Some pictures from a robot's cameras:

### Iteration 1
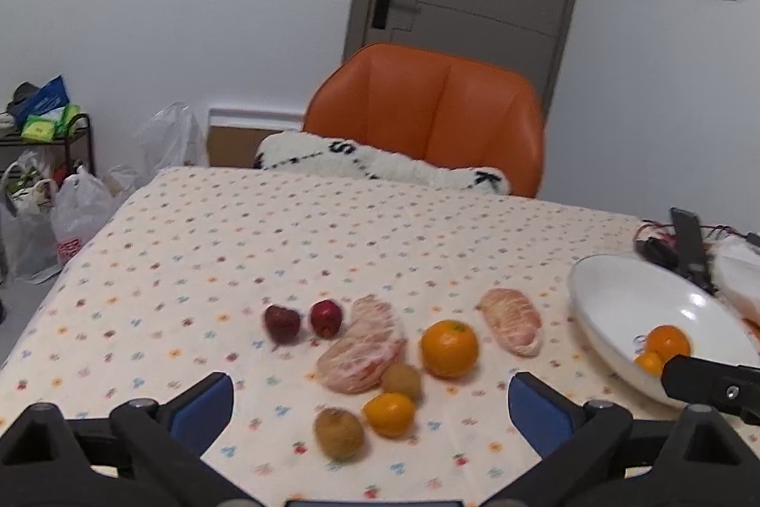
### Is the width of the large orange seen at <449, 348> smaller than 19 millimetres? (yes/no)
No

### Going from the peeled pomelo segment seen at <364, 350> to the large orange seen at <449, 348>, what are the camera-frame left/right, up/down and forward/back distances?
52 millimetres right; 0 millimetres up; 3 millimetres forward

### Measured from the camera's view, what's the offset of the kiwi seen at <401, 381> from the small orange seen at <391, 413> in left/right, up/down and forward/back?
6 millimetres right; 13 millimetres up; 19 millimetres forward


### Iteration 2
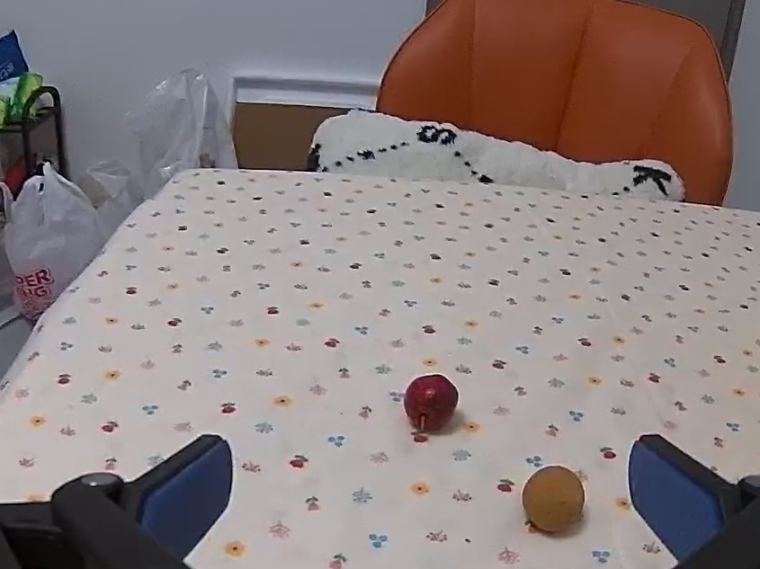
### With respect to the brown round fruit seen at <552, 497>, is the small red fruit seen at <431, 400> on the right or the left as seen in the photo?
Left

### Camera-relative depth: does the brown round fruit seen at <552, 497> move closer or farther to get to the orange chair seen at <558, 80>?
Farther

